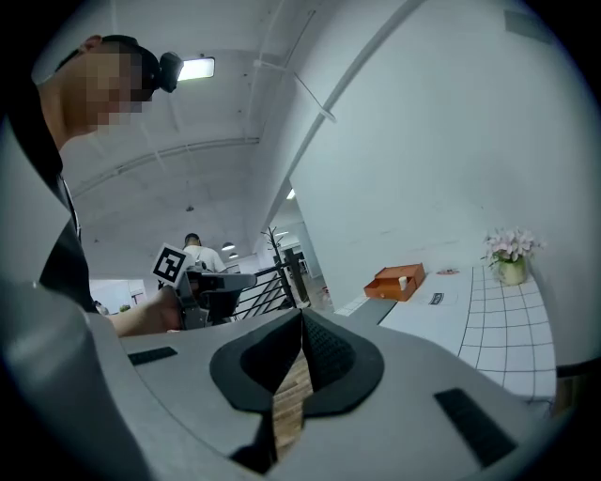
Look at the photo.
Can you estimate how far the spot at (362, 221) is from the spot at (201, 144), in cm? 281.9 cm
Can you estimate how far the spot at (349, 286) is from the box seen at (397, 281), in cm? 71.5 cm
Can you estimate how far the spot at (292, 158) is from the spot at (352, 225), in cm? 107.3 cm
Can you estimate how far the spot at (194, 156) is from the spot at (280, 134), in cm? 193.5 cm
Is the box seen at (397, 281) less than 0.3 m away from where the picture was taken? no
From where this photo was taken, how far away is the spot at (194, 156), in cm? 219.5 cm
